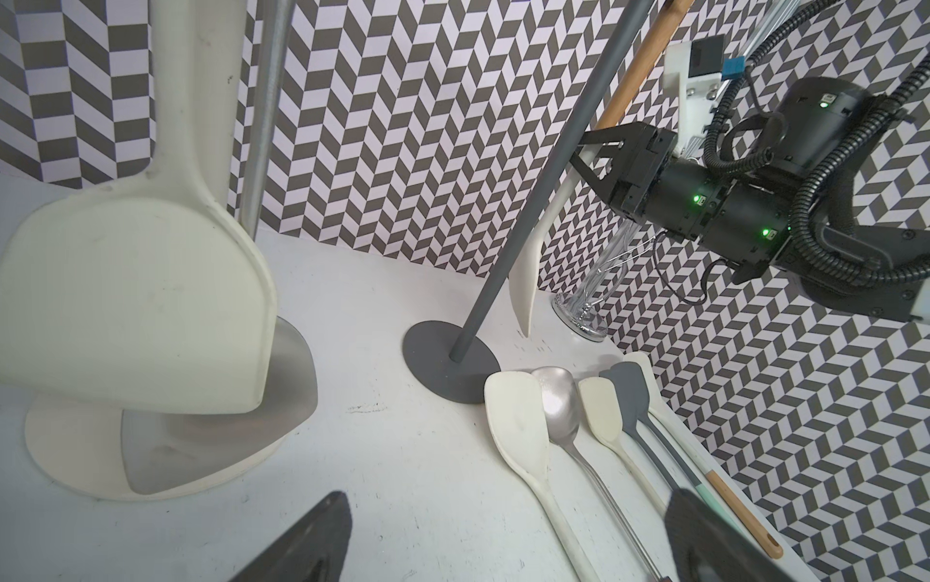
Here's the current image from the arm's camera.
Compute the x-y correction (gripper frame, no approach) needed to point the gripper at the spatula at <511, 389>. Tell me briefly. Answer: Move the gripper 0.9 inches right and 6.5 inches down.
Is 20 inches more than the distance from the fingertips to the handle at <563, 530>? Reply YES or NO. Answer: YES
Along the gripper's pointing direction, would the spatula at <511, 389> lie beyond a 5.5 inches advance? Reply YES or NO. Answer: YES
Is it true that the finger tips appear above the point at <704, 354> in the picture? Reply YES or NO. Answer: NO.
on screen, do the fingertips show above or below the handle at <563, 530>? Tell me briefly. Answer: The fingertips appear above the handle at <563, 530> in the photo.
